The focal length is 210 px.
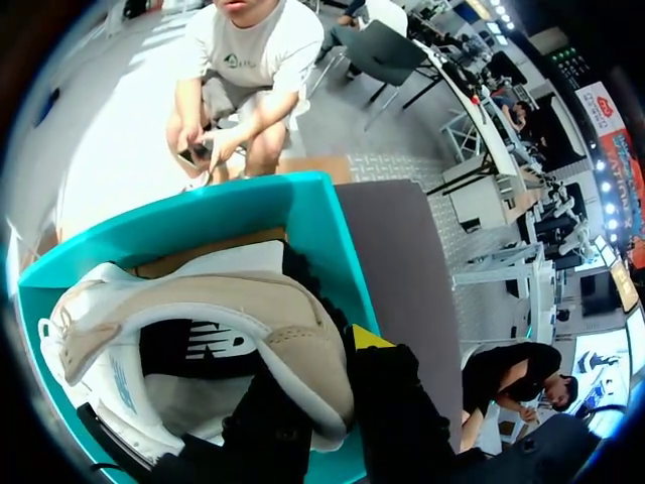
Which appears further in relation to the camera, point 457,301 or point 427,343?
point 457,301

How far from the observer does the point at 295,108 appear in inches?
26.35

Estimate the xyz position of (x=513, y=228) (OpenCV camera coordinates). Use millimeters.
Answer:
(3150, -352, 2806)

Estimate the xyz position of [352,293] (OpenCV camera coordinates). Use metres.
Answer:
(0.012, 0.036, 0.163)

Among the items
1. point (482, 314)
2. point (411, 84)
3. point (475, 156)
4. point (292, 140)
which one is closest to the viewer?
point (292, 140)

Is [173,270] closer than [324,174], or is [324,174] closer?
[324,174]

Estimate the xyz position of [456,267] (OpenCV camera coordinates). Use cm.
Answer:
(108.1, 17.7, 170.6)

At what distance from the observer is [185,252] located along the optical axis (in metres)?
0.209

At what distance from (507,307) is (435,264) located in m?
3.025

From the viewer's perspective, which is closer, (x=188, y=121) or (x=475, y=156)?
(x=188, y=121)

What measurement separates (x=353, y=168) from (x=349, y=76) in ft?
3.728

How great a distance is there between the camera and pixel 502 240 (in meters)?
2.415

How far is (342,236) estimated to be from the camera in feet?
0.510

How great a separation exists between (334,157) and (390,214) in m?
1.031

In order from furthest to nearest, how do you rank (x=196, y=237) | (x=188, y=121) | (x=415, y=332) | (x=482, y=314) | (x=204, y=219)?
(x=482, y=314) → (x=188, y=121) → (x=415, y=332) → (x=196, y=237) → (x=204, y=219)

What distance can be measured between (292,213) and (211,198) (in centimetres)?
11.1

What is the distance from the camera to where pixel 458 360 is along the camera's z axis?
412 millimetres

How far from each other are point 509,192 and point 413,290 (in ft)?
5.716

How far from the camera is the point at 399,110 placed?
1.792 metres

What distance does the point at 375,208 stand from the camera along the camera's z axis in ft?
1.191

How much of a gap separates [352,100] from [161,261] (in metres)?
1.875

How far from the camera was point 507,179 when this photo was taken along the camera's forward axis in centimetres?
128.0

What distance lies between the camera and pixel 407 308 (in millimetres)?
357
